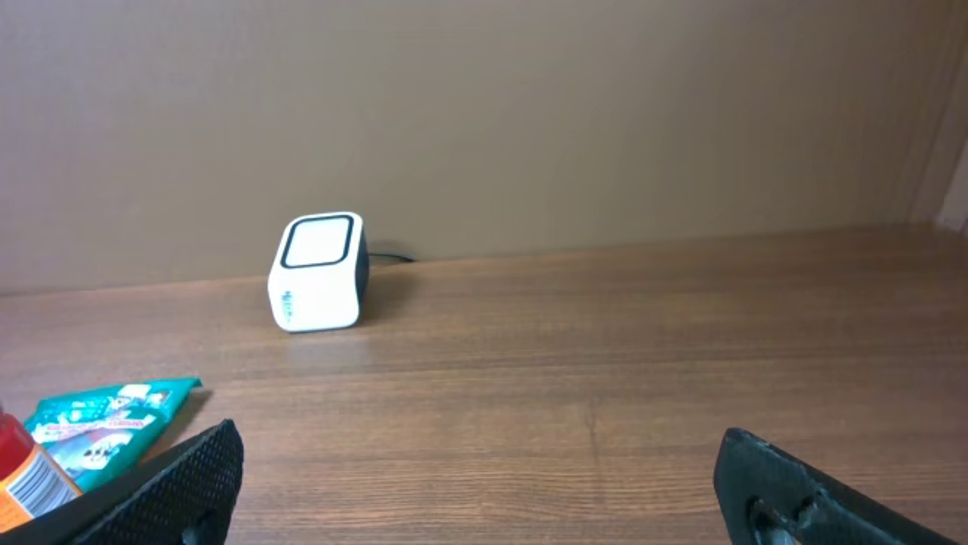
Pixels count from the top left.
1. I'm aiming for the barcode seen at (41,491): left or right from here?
Left.
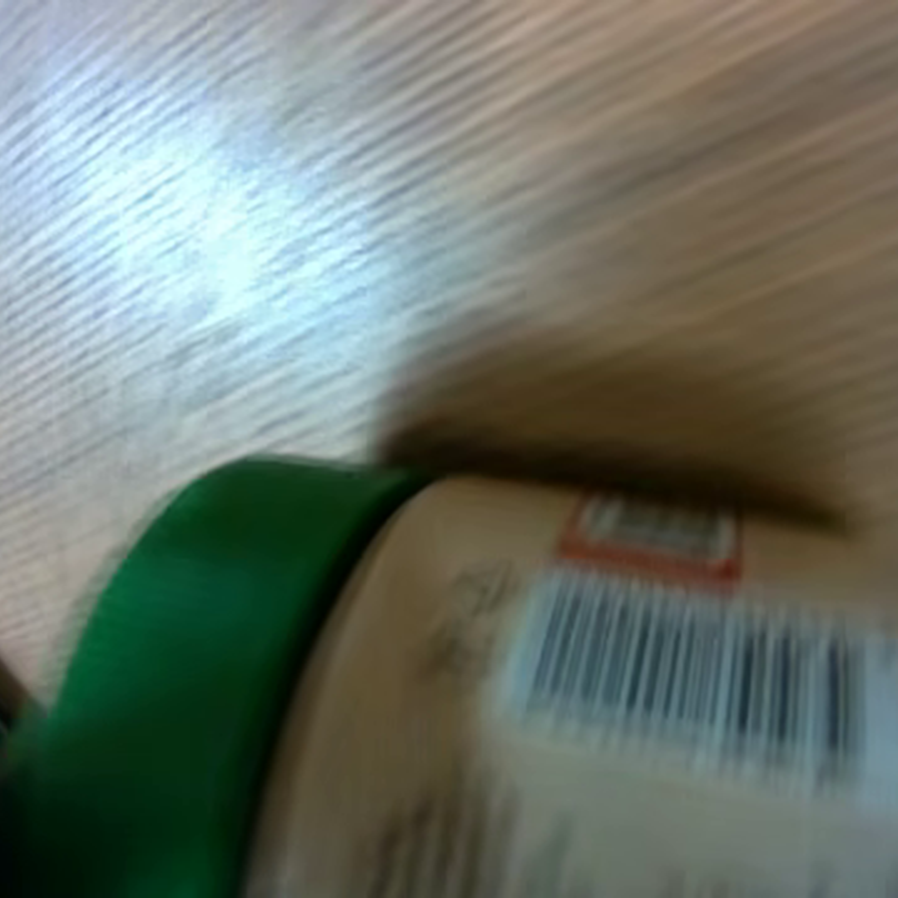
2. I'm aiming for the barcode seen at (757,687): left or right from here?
Right.
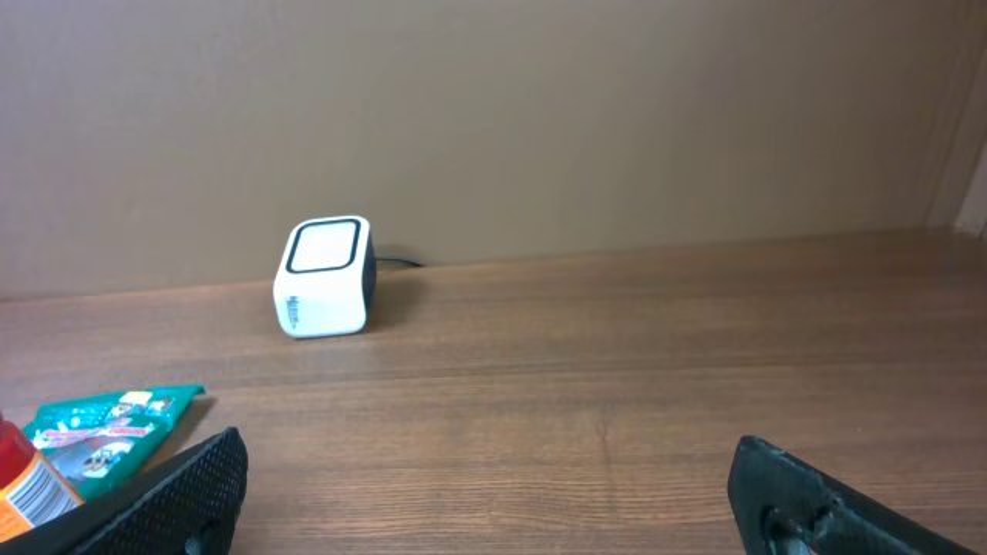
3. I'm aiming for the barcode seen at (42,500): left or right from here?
Left.
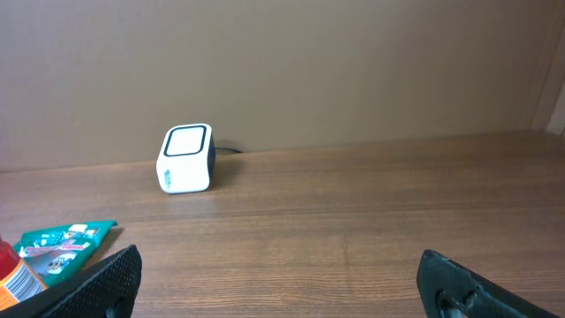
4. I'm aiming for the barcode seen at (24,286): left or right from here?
Left.
